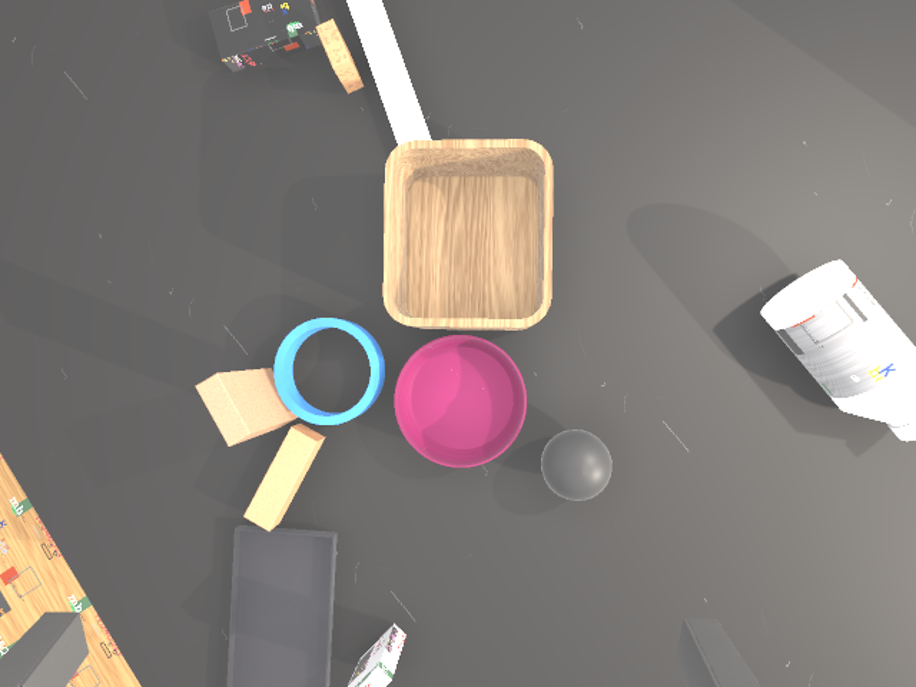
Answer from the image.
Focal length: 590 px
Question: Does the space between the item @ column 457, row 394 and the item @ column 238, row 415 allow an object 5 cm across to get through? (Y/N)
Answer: Y.

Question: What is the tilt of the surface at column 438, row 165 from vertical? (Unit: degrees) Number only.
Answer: 0

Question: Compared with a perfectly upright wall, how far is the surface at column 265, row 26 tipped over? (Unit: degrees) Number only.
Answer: 90

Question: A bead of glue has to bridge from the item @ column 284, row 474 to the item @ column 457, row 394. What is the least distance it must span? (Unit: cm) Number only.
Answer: 7

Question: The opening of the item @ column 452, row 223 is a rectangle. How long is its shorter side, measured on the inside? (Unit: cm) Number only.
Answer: 11

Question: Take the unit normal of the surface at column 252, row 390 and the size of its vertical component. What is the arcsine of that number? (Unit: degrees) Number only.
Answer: 0

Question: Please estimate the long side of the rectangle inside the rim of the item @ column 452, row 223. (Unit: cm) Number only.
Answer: 13

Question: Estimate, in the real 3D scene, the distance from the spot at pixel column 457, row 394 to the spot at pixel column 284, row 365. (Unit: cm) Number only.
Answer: 15

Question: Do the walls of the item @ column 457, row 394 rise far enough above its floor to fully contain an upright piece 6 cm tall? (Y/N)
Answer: N.

